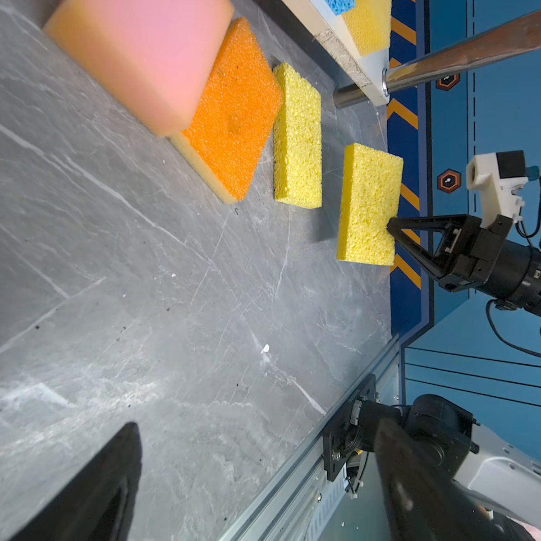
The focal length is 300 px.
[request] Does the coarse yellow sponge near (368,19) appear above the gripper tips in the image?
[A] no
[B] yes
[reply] [B] yes
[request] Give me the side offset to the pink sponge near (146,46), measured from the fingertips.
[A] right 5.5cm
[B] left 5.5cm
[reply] [B] left 5.5cm
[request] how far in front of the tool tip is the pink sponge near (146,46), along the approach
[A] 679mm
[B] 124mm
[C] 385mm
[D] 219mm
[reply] [B] 124mm
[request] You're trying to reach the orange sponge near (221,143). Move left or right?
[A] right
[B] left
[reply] [B] left
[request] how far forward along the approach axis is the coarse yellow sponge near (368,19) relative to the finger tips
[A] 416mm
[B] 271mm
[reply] [B] 271mm
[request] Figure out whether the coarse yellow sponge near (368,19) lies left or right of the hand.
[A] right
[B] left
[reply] [A] right
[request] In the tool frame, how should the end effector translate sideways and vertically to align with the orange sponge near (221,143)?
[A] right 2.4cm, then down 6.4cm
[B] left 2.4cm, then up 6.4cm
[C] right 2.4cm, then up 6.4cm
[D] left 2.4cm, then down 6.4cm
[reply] [B] left 2.4cm, then up 6.4cm
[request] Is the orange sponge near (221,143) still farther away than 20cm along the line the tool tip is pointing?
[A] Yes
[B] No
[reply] [B] No
